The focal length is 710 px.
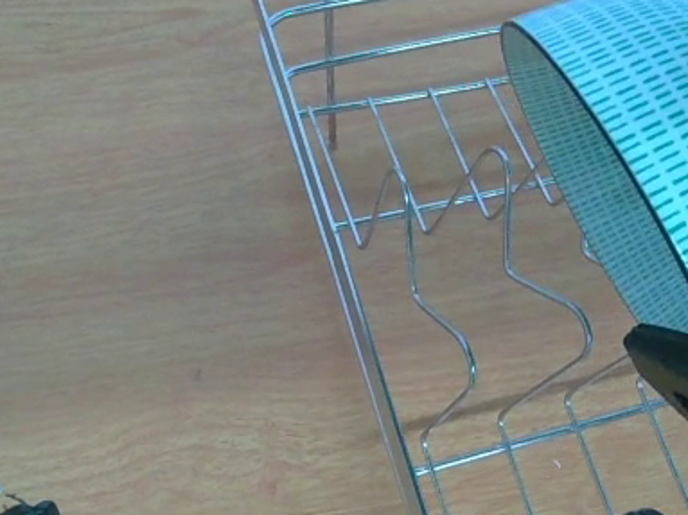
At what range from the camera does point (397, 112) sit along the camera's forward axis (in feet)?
1.20

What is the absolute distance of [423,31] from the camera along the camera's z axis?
0.39m

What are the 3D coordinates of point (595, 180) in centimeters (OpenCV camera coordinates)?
(7.5, -2.3, 21.2)

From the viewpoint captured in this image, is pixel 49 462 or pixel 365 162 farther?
pixel 365 162

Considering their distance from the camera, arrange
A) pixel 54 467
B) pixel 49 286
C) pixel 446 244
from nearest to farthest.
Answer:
pixel 54 467 < pixel 49 286 < pixel 446 244

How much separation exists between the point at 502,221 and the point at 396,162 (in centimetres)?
5.9

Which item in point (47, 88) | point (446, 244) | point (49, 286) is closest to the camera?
point (49, 286)

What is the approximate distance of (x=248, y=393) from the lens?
0.961ft

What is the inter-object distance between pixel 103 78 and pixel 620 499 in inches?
12.43

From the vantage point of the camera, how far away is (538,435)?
29.3 cm

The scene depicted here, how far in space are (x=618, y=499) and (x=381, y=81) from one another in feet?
0.76

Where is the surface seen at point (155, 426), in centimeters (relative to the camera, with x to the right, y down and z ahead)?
(-7.8, 7.0, 28.4)

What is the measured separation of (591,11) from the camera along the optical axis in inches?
5.90

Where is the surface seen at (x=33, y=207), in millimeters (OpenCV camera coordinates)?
(-146, -23, 327)

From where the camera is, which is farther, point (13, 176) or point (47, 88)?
point (47, 88)

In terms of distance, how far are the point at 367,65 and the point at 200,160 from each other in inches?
4.13

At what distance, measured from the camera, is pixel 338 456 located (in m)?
0.28

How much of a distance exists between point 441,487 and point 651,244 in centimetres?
13.4

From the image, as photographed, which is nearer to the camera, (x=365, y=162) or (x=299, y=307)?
(x=299, y=307)

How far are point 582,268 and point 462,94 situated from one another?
112 millimetres

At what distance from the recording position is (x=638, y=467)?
0.951 ft

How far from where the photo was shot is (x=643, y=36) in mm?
140

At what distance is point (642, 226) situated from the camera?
0.20m
